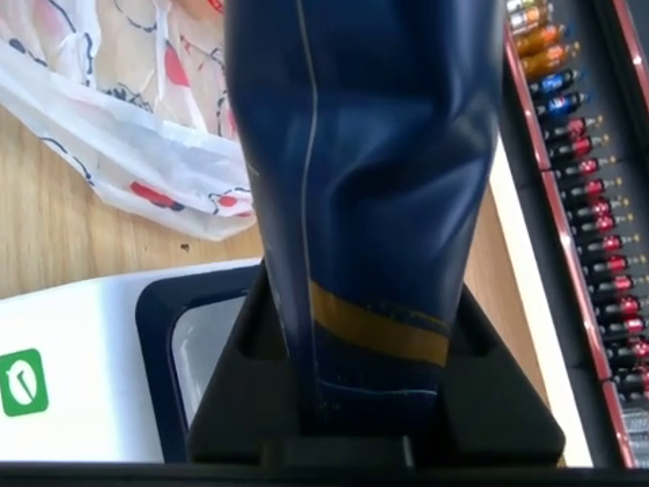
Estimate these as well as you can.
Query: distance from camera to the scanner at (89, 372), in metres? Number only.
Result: 0.124
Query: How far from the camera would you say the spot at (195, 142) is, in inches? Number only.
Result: 9.4
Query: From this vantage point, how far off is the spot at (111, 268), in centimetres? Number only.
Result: 19.9
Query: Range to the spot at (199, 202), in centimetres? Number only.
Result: 23.4
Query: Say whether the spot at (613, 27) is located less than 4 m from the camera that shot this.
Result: yes
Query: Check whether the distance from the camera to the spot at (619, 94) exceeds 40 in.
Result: yes
